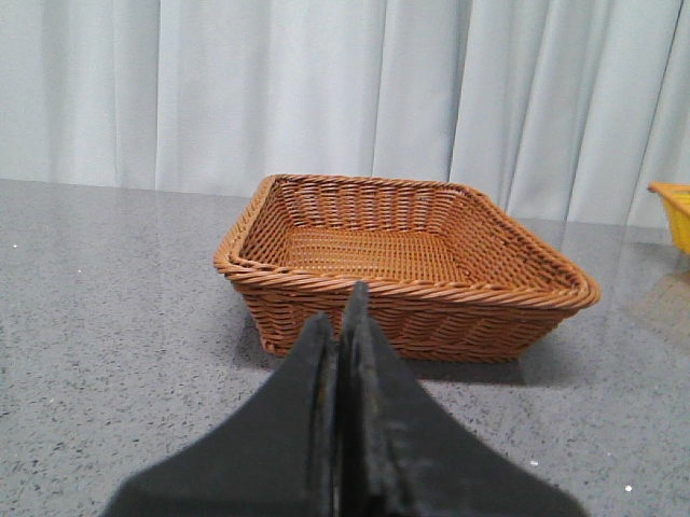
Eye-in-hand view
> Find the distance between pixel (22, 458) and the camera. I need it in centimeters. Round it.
24 cm
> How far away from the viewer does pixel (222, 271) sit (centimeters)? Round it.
31 cm
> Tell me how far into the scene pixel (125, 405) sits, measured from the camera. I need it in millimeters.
287 mm
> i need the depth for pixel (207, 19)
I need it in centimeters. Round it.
71 cm
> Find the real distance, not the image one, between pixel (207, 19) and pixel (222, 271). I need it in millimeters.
521 mm
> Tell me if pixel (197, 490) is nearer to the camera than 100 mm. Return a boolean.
True
